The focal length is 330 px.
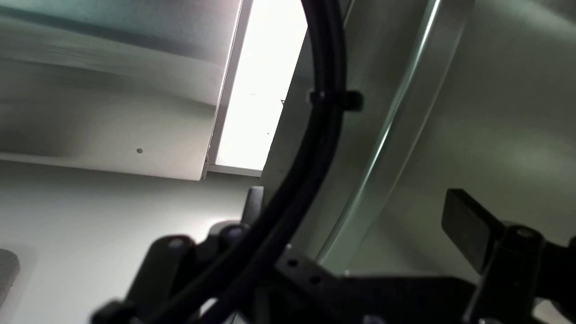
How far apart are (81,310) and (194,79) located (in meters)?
0.491

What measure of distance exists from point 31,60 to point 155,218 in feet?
1.358

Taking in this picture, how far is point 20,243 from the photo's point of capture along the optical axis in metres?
0.686

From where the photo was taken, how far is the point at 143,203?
2.773ft

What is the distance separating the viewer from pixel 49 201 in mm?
785

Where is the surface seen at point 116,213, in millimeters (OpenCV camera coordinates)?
(-423, 122, 801)

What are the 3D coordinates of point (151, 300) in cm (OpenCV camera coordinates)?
(-3.5, 3.5, 8.4)

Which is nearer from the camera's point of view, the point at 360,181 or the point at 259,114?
the point at 360,181

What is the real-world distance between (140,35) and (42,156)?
363 mm

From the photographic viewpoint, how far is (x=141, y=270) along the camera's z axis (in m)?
0.095

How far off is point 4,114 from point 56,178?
0.222m

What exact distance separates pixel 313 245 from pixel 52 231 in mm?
663

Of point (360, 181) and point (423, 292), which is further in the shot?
point (360, 181)

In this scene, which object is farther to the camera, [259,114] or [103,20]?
[259,114]

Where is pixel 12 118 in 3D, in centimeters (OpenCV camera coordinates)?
(-56.8, -9.3, 67.6)

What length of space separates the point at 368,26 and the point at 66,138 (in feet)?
2.342

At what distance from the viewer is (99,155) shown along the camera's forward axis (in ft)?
2.450

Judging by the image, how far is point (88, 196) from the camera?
0.821 metres

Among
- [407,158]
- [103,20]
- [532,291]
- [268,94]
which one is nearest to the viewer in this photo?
[532,291]

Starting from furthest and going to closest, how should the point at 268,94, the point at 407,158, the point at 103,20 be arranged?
1. the point at 268,94
2. the point at 103,20
3. the point at 407,158

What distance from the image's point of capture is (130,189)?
2.858ft

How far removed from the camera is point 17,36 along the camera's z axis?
60.1 centimetres

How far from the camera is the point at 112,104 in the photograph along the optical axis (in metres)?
0.692
